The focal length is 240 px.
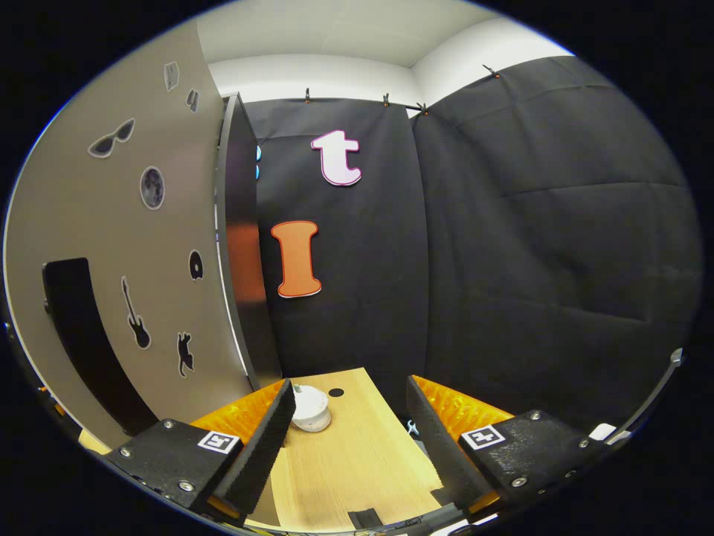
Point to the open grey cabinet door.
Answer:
(114,284)

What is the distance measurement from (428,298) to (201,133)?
1.074m

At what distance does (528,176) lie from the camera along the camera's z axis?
1.828 ft

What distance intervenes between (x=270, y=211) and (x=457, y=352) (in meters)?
1.003

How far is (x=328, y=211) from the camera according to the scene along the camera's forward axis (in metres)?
0.927

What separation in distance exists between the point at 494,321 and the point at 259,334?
756 mm

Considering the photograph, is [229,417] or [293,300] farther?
[293,300]

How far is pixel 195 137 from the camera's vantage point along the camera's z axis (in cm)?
24.4

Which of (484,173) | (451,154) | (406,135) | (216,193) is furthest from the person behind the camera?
(406,135)

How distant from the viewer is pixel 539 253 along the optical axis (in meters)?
0.566

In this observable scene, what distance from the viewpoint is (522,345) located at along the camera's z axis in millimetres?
606

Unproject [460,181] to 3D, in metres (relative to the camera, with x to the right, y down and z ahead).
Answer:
(0.421, -0.396, 0.843)

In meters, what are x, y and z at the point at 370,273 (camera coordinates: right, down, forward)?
(0.058, 0.026, 0.991)

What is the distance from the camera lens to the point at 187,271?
0.848ft

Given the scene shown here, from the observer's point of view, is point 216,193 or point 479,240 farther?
point 479,240

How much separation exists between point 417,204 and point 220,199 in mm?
868

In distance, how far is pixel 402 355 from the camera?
3.463 feet

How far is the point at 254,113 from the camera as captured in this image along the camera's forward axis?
80.0 cm
